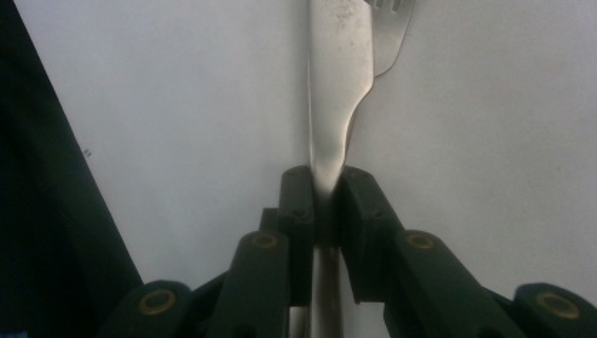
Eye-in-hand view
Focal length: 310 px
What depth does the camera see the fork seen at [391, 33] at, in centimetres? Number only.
10
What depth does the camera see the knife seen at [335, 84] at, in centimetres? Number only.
9
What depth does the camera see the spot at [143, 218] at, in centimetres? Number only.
12
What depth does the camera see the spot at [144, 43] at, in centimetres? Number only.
12
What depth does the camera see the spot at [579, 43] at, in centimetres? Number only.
11
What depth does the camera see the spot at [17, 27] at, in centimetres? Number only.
13
